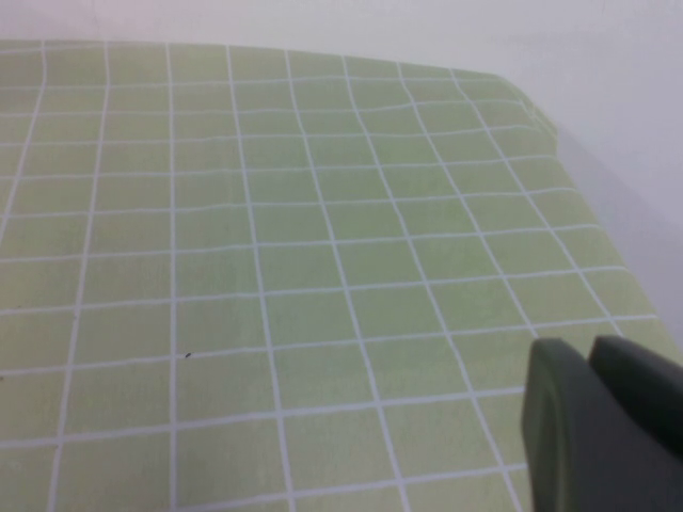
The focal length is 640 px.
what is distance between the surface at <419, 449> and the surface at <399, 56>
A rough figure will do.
about 37 centimetres
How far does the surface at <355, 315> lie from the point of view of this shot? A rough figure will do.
about 35 centimetres
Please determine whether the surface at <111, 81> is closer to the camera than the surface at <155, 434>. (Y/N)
N
